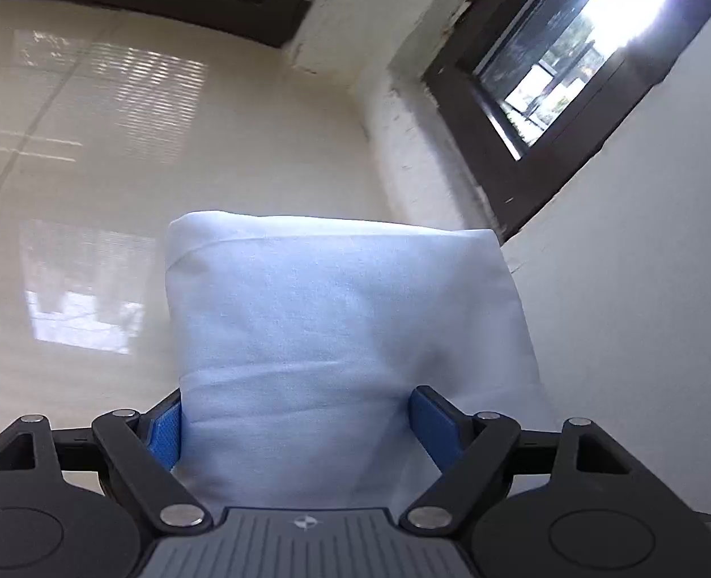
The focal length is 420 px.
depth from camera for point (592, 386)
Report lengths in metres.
0.341 metres
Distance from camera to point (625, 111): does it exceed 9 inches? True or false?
True
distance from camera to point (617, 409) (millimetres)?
315 millimetres
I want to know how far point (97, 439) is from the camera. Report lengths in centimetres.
7.8 centimetres
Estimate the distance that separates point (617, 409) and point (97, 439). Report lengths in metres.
0.384 metres
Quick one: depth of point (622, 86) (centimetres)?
33.4 centimetres
